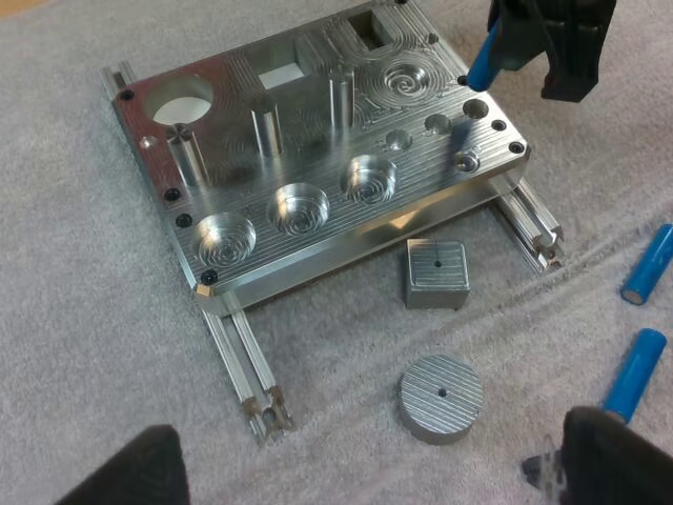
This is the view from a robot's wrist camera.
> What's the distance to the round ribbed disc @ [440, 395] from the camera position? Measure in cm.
approx. 38.5 cm
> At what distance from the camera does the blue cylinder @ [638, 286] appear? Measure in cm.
approx. 43.4 cm
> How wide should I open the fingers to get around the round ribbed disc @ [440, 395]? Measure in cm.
approx. 4.8 cm
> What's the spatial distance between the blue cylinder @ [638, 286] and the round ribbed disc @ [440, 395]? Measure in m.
approx. 0.161 m
